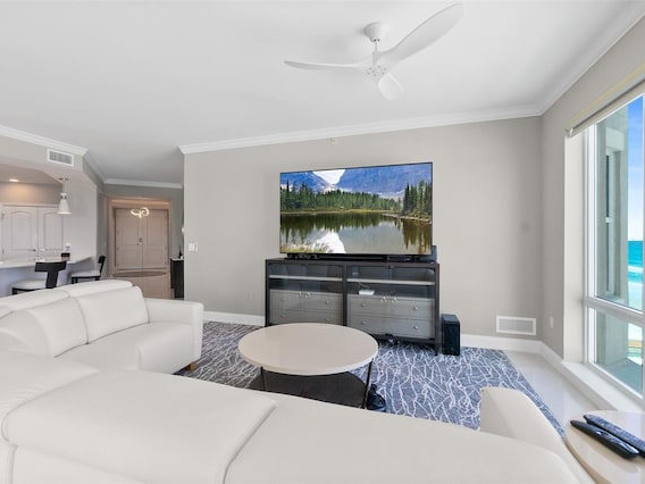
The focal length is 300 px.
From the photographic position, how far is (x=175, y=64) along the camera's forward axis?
2.35 metres

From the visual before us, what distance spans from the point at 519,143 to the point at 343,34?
2379mm

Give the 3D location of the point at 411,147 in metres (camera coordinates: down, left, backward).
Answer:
(-1.13, -1.05, -3.64)

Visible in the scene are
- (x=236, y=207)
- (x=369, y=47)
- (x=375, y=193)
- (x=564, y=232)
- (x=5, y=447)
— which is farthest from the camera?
(x=236, y=207)

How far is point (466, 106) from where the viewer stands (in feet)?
10.7

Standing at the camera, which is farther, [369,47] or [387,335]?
[387,335]

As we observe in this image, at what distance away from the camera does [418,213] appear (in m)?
3.38

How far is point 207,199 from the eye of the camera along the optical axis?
4426 millimetres

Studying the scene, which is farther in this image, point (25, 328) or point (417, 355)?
point (417, 355)

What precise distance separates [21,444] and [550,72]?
3815 millimetres

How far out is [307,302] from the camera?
3571 millimetres

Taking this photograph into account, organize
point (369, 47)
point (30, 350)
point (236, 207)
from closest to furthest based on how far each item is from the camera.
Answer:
point (30, 350) → point (369, 47) → point (236, 207)

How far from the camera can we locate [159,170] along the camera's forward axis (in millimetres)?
6151

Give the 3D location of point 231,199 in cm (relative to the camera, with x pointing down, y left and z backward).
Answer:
(-62, 135, -431)

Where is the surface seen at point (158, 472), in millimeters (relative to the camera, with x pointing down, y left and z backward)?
(450, 323, -570)

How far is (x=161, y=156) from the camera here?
502 cm

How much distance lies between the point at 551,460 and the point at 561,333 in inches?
115

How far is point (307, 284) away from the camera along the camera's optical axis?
3.65 metres

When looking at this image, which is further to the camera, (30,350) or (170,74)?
(170,74)

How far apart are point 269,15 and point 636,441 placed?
2.59m

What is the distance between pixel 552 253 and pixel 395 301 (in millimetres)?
1577

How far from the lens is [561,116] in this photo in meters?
2.88

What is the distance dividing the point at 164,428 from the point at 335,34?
2370 millimetres
